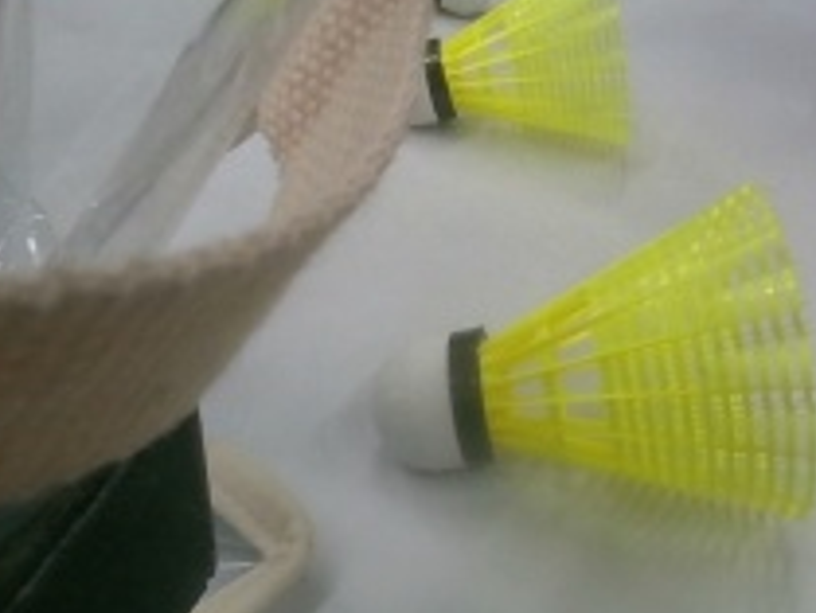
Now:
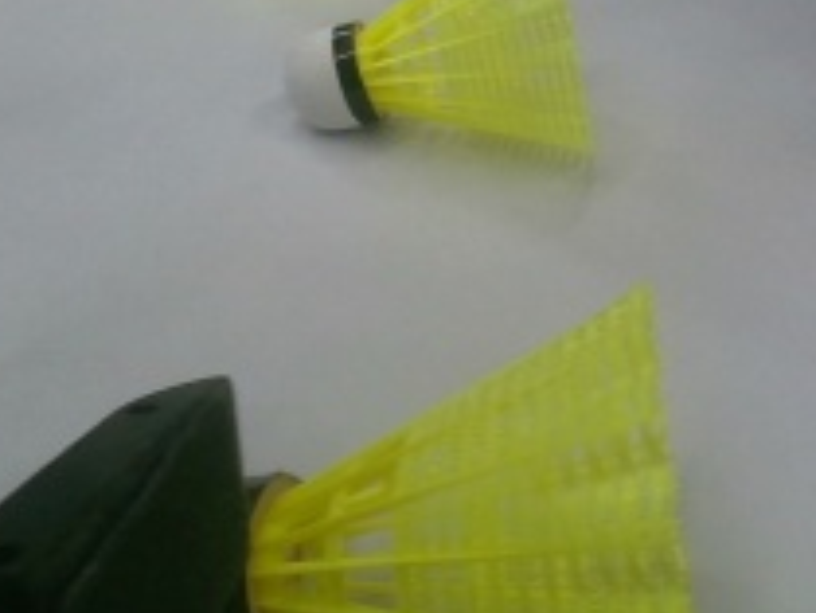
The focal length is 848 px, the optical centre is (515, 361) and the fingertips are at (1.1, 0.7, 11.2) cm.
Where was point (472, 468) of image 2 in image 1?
[654, 288]
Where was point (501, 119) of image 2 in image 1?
[559, 114]
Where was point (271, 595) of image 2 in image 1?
[496, 401]
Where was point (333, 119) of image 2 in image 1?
[420, 115]
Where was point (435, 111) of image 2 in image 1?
[502, 109]
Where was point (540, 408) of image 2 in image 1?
[698, 251]
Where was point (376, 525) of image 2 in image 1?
[581, 336]
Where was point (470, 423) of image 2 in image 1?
[636, 270]
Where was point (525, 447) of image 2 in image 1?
[692, 272]
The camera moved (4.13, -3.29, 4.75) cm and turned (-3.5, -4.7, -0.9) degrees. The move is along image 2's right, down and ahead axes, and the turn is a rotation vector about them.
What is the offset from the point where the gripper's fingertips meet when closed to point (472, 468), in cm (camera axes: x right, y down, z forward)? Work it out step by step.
Match in image 1: (654, 288)
Lens distortion: small
Without the rotation = (654, 288) rotated by (3.5, 4.7, 0.9) degrees = (729, 237)
Disparity in x = 729 − 472 = 257 px
Pixels from centre = 729 − 515 = 214 px
Depth = (focal length × move right − pixels from centre × move ahead) ÷ disparity = (848 × 4.13 − 214 × 4.75) ÷ 257 = (3502.24 − 1016.5) ÷ 257 = 2485.74 ÷ 257 = 9.7 cm
Right of the camera = (x − centre x) × depth ÷ focal length = (472 − 515) × 9.7 ÷ 848 = -0.5 cm
Down from the camera = (y − centre y) × depth ÷ focal length = (468 − 361) × 9.7 ÷ 848 = 1.2 cm
Offset = (right, down, depth) − fingertips = (-0.5, 1.2, 9.7) − (1.1, 0.7, 11.2) = (-1.6, 0.5, -1.5) cm
Between the fingers? yes
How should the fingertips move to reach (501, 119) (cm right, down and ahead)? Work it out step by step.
Match in image 1: (559, 114)
Lens distortion: small
Without the rotation = (559, 114) rotated by (3.5, 4.7, 0.9) degrees = (635, 56)
Disparity in x = 635 − 501 = 134 px
Pixels from centre = 635 − 515 = 120 px
Depth = (focal length × move right − pixels from centre × move ahead) ÷ disparity = (848 × 4.13 − 120 × 4.75) ÷ 134 = (3502.24 − 570) ÷ 134 = 2932.24 ÷ 134 = 21.9 cm
Right of the camera = (x − centre x) × depth ÷ focal length = (501 − 515) × 21.9 ÷ 848 = -0.4 cm
Down from the camera = (y − centre y) × depth ÷ focal length = (119 − 361) × 21.9 ÷ 848 = -6.2 cm
Offset = (right, down, depth) − fingertips = (-0.4, -6.2, 21.9) − (1.1, 0.7, 11.2) = (-1.5, -6.9, 10.7) cm
Between the fingers? no
